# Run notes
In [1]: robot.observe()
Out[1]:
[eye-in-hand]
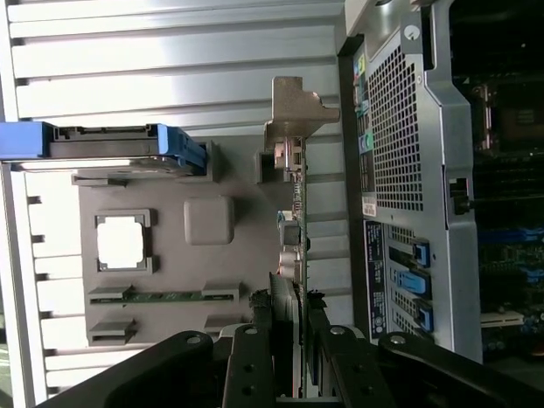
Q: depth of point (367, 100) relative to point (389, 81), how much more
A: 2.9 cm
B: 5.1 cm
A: B
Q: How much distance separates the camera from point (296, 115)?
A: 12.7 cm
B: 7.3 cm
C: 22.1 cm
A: A
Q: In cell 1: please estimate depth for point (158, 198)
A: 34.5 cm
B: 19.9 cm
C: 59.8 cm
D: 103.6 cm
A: A
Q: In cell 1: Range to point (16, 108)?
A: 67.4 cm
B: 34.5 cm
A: B
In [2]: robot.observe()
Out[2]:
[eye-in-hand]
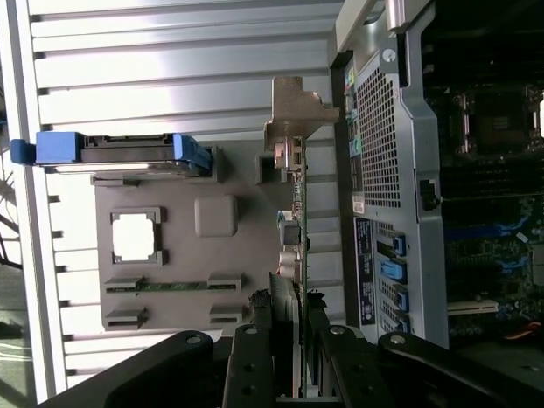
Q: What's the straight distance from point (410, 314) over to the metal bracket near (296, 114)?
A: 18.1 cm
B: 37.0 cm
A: A
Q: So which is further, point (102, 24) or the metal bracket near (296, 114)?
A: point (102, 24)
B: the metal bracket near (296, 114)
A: A
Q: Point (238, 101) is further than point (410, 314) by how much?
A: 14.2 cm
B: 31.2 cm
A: A
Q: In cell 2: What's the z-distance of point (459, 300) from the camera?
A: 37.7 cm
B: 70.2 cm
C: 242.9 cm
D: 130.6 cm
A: A
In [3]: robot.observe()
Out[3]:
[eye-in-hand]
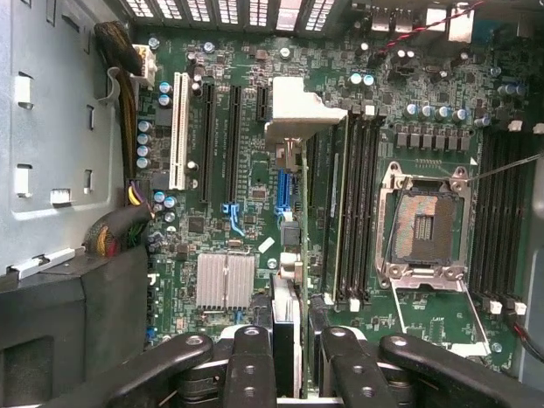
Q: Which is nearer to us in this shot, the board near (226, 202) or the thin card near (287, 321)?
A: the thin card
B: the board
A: A
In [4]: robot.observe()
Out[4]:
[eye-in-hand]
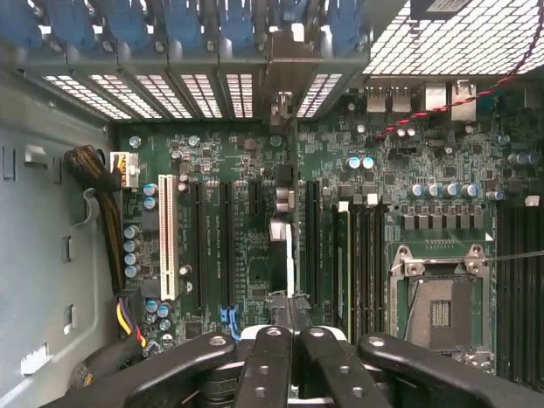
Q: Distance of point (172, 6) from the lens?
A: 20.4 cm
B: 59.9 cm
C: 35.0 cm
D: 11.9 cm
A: D
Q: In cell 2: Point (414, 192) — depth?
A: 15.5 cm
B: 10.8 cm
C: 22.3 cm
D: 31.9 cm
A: C
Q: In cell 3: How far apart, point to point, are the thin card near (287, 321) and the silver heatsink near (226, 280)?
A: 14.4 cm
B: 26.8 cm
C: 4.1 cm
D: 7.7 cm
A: A
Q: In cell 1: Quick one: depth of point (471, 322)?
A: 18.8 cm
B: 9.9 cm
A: A
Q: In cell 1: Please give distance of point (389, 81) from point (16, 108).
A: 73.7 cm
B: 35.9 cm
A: B
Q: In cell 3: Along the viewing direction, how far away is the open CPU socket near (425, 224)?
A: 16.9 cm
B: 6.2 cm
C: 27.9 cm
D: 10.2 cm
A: C
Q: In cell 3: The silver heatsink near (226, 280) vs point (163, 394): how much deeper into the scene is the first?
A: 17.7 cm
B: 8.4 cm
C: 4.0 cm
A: A
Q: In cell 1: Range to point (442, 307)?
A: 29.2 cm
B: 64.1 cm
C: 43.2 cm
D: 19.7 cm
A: D
